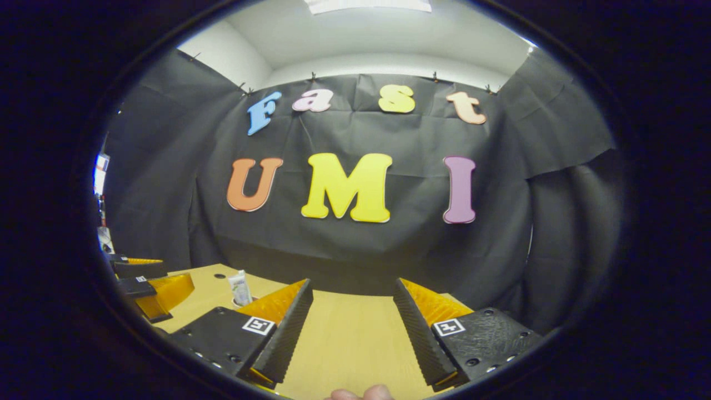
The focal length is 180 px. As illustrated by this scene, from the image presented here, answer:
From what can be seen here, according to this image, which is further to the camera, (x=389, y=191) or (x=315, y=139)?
(x=315, y=139)

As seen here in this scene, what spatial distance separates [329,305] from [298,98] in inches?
47.70

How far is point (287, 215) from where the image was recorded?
68.3 cm

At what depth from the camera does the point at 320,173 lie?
2.375 ft

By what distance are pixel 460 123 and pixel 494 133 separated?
183mm

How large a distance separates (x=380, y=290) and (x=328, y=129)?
82.8 centimetres

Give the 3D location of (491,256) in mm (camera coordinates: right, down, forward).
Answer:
(517, 225, 518)

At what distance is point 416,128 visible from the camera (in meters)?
0.71

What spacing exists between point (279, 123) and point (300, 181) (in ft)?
1.49

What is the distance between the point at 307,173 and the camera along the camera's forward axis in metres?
0.73

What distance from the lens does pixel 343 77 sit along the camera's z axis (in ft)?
2.85

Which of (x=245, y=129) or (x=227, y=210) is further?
(x=245, y=129)

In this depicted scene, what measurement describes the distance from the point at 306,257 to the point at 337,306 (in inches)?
9.36

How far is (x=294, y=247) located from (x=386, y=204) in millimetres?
398

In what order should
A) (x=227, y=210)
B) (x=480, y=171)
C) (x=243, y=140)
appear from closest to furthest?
(x=480, y=171) < (x=227, y=210) < (x=243, y=140)

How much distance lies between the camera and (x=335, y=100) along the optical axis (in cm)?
82.5

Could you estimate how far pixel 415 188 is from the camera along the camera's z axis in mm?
643

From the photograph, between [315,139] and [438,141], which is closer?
[438,141]

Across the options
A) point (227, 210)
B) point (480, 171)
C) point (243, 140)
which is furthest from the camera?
point (243, 140)

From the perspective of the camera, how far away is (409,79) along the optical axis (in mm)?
795

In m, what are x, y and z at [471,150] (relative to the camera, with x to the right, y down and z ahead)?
(0.492, -0.264, 0.619)

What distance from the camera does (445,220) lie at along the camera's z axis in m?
0.60

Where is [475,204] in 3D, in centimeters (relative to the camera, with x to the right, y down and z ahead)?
(46.2, -0.4, 58.8)
